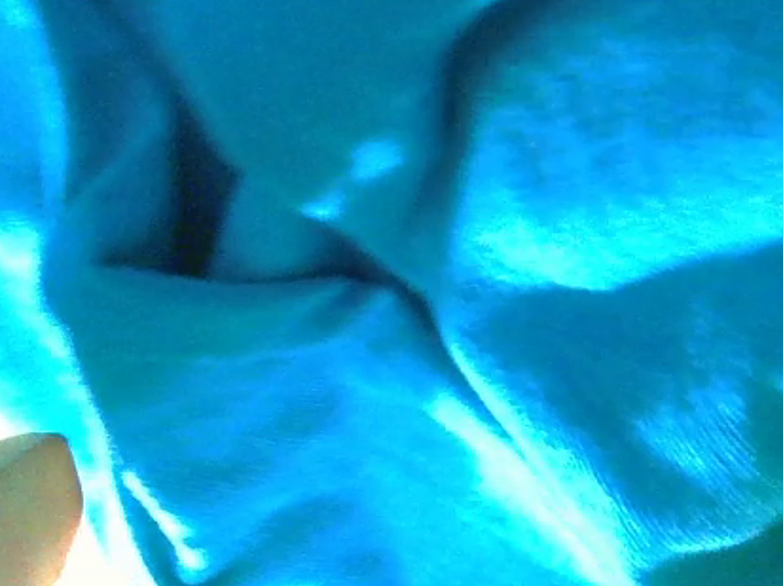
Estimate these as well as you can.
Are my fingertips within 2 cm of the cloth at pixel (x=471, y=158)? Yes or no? no
